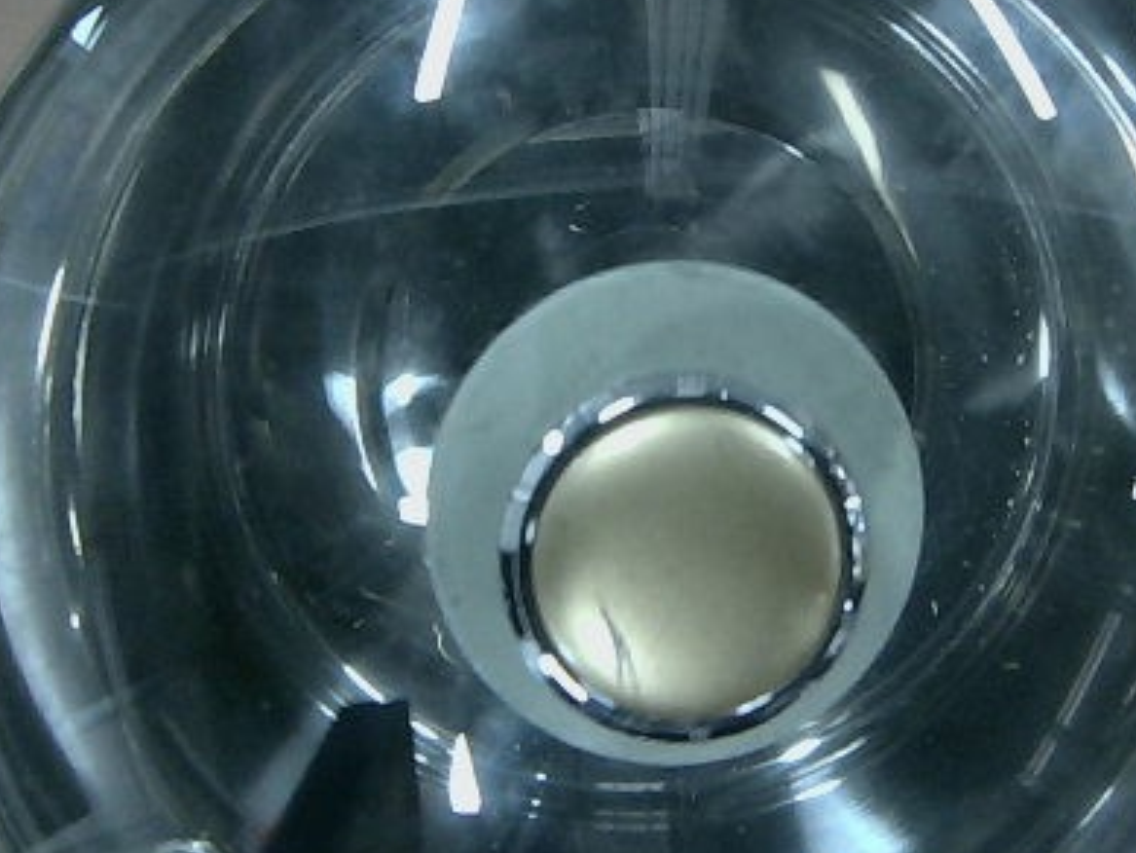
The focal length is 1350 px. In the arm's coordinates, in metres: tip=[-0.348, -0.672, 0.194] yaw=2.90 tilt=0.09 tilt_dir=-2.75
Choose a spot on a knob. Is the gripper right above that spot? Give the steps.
Knob: at (684, 553)
Spot straight below the gripper: (814, 711)
Error right in the picture ≈ -0.015 m
Error up in the picture ≈ 0.020 m
Picture right, in the arm's axes = (cos(yaw), sin(yaw)) = (cos(2.90), sin(2.90)) = (-0.971, 0.239)
Picture up, in the arm's axes = (-sin(yaw), cos(yaw)) = (-0.239, -0.971)
Move = error right * picture right + error up * picture up = -0.015 * (-0.971, 0.239) + 0.020 * (-0.239, -0.971) = (0.010, -0.023) m
Goal = tip + move = (-0.348, -0.672) + (0.010, -0.023) = (-0.338, -0.695) m
Distance to move = sqrt(0.010^2 + (-0.023)^2) = 0.025 m
Lined up (within 0.02 m)? 0.025 >= 0.02, so no
